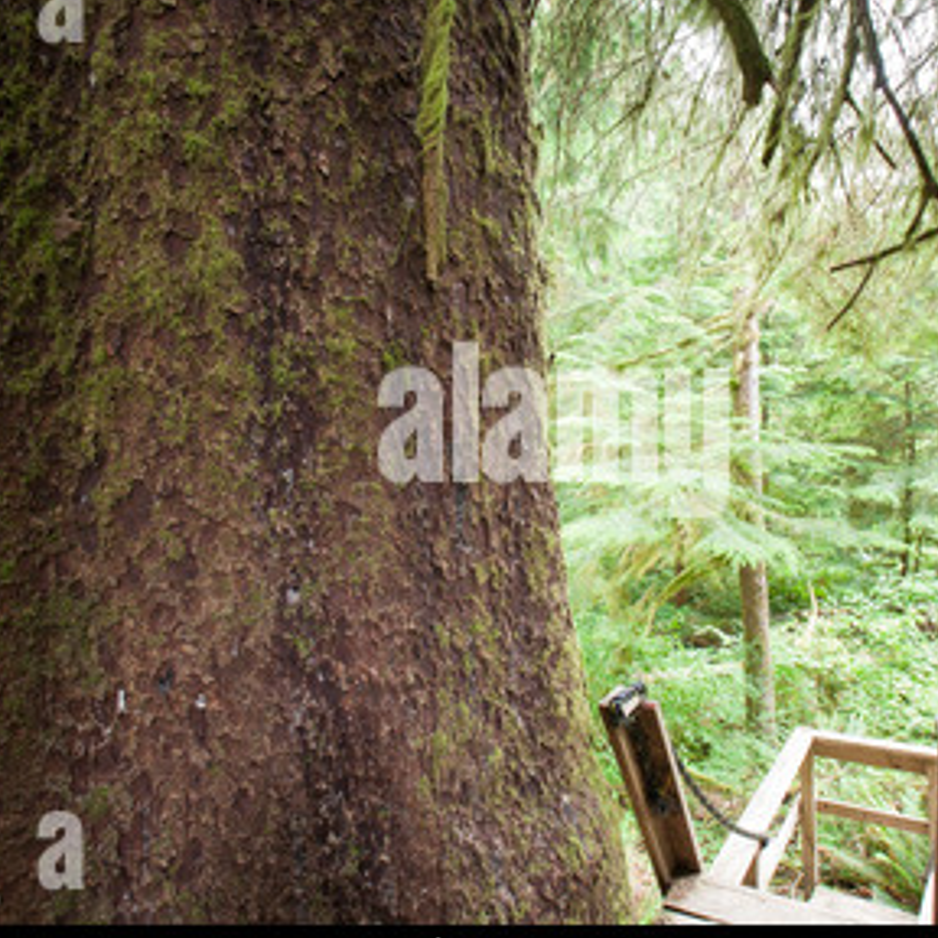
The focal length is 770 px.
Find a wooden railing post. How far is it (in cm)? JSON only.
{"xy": [653, 783], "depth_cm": 278.9}
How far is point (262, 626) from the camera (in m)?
1.448
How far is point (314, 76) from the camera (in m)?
1.558
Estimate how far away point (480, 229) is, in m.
1.721
